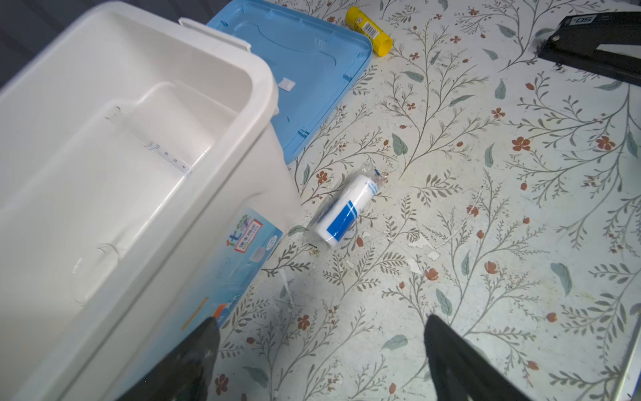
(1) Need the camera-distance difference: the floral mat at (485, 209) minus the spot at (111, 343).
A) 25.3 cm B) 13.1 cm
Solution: B
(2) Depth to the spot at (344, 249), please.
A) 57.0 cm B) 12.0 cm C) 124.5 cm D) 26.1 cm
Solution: D
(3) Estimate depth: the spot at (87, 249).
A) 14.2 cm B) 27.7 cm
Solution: B
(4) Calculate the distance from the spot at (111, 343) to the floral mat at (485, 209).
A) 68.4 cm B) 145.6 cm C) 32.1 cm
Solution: C
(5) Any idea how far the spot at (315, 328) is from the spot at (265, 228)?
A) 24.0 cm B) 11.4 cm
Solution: B
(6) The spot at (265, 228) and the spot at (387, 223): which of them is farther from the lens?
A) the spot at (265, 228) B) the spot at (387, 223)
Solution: B
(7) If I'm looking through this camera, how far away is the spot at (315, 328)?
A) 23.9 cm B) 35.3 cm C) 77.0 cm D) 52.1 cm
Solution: A
